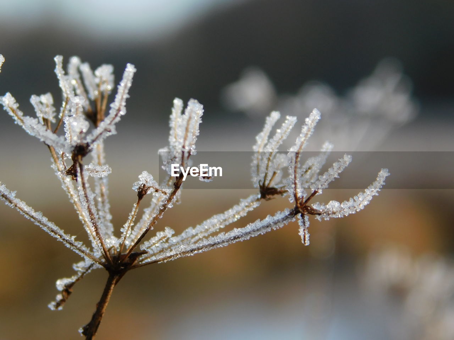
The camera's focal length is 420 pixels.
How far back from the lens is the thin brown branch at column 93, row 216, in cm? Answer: around 4.7 centimetres
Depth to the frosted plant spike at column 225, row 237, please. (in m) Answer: around 0.049 metres
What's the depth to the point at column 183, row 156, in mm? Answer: around 47 millimetres
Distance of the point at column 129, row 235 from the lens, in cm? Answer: around 5.3 centimetres
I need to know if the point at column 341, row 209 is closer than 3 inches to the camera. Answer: yes
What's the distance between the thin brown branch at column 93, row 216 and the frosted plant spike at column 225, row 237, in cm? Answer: around 1.5 centimetres
